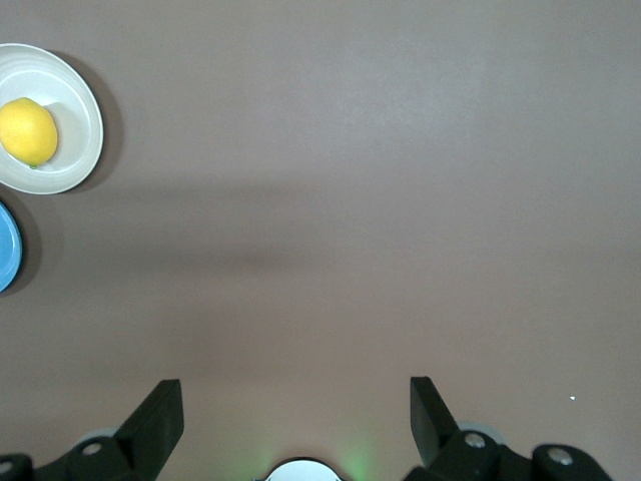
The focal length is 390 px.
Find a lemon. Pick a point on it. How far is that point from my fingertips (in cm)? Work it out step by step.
Where the fingertips would meet: at (297, 383), depth ≈ 16.4 cm
Lemon: at (27, 131), depth ≈ 49.3 cm
Forward = object depth - fingertip depth = 49.3 - 16.4 = 32.9 cm
Right of the fingertips ≈ -36.9 cm
Down from the fingertips ≈ -20.2 cm
Straight-line distance = sqrt(forward^2 + right^2 + down^2) = sqrt(32.9^2 + (-36.9)^2 + (-20.2)^2) = 53.4 cm
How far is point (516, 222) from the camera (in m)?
0.582
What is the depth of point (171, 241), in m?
0.588
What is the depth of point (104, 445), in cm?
10.4
